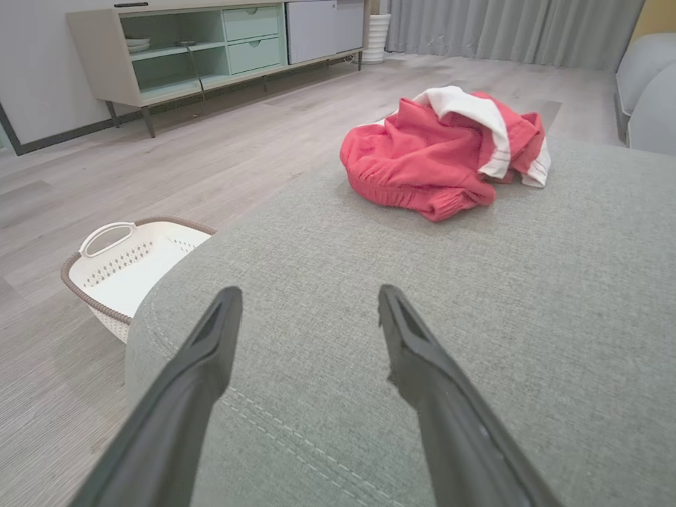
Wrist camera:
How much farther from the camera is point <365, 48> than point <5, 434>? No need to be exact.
235 centimetres.
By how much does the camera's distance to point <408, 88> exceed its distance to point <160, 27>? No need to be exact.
78 centimetres.
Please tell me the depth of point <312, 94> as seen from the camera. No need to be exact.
218 centimetres.
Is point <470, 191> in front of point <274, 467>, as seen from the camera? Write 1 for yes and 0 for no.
0
